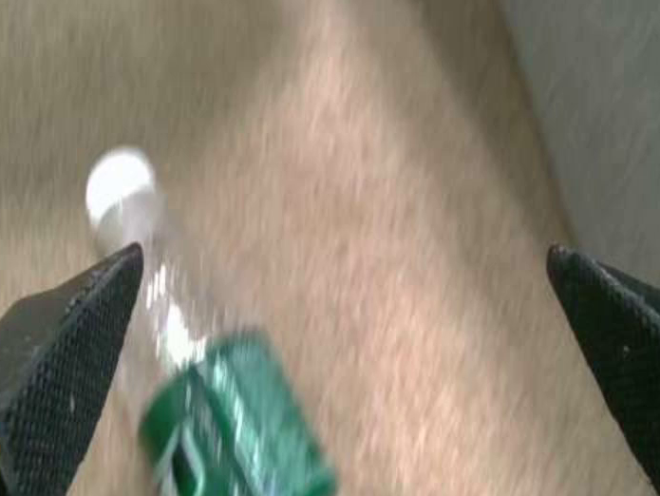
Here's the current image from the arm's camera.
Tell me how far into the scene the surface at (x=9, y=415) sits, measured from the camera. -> Around 6.6 cm.
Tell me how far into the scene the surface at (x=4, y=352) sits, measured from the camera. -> Around 7.6 cm.
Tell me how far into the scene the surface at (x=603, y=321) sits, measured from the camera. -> Around 10.3 cm.
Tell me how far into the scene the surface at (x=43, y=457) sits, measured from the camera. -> Around 7.5 cm.
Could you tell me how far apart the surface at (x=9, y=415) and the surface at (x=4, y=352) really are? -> I'd say 1.4 cm.
